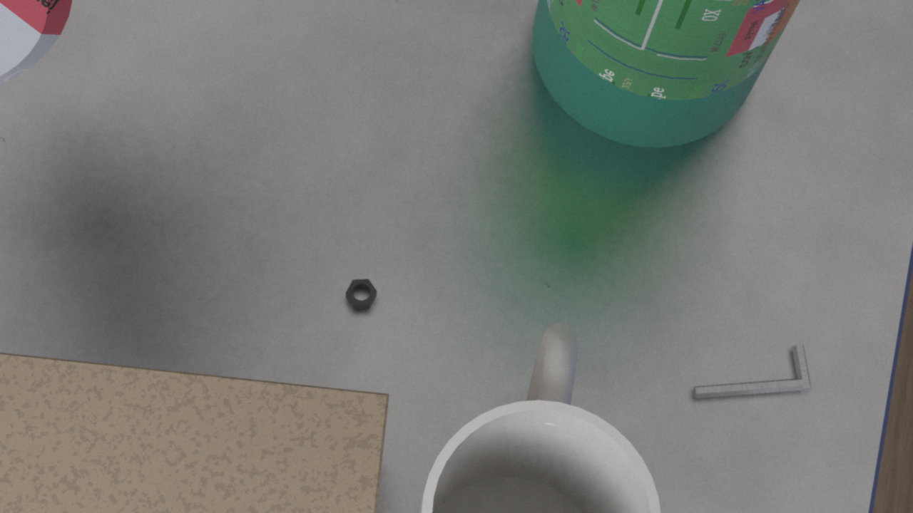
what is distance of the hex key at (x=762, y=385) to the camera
About 57.0 cm
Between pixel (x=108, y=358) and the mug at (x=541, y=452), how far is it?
About 15.6 cm
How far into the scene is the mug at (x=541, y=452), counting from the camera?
About 51.6 cm
